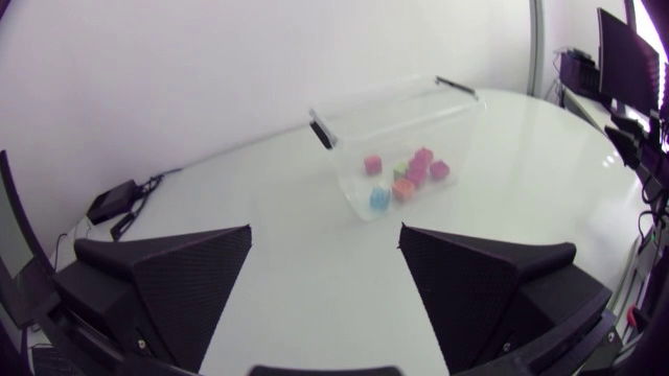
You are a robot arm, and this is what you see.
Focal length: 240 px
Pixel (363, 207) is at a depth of 39.1 centimetres.
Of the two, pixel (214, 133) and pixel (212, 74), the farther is pixel (214, 133).
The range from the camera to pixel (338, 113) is 43.5 centimetres.
